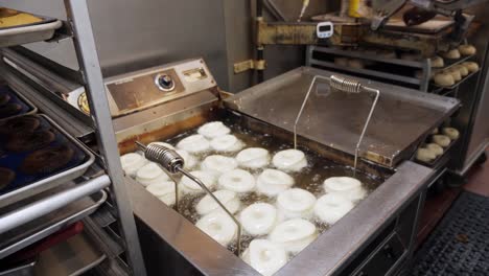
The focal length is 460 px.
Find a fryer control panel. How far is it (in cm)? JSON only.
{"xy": [157, 86], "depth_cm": 137.1}
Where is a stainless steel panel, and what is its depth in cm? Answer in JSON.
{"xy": [348, 113], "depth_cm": 135.6}
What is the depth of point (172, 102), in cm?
138.9
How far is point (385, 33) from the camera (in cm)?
162.1
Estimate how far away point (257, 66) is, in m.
1.823
